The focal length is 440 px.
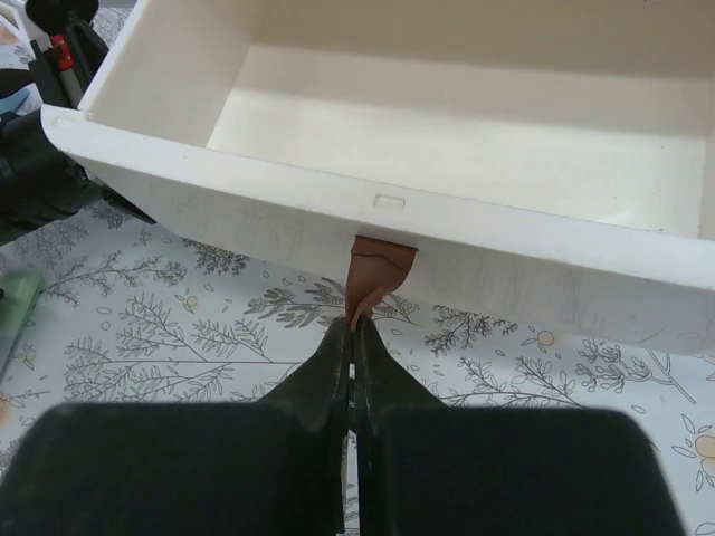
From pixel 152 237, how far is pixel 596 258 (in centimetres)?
29.0

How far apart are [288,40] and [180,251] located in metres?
0.158

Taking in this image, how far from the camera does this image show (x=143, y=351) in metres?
0.284

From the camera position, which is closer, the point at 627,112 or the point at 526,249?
the point at 526,249

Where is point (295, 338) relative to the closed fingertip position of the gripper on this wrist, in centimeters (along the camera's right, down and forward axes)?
(-3.7, 2.2, 12.4)

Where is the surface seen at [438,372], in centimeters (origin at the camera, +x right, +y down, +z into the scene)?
(4.7, 5.8, 25.5)

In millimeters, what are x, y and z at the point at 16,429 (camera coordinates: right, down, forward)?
(-219, 101, 279)

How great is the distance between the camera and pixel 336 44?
0.222m

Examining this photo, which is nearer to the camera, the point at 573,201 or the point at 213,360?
the point at 573,201

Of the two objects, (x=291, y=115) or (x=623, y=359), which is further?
(x=623, y=359)

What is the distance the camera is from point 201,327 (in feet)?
0.933

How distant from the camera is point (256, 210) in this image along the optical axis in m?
0.133

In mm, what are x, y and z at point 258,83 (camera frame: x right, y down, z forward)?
(-51, -97, 224)

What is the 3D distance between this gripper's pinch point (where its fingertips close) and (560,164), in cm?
11.7

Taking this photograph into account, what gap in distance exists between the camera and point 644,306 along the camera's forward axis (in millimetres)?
125

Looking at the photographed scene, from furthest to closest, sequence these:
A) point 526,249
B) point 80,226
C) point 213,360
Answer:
point 80,226
point 213,360
point 526,249

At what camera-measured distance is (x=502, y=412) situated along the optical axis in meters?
0.034

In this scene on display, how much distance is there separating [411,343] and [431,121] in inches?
5.02

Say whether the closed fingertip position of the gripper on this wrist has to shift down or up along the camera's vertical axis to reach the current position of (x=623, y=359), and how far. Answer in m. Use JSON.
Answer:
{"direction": "down", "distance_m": 0.029}

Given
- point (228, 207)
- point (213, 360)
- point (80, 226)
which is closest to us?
point (228, 207)

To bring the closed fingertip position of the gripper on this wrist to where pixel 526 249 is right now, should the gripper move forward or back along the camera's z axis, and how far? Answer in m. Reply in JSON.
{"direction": "back", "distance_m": 0.036}

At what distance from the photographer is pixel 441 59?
0.688ft

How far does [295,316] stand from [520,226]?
187mm

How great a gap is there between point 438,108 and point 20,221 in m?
0.234

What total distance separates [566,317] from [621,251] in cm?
4.3

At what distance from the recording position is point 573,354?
0.248 meters

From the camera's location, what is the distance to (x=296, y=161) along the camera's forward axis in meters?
0.208
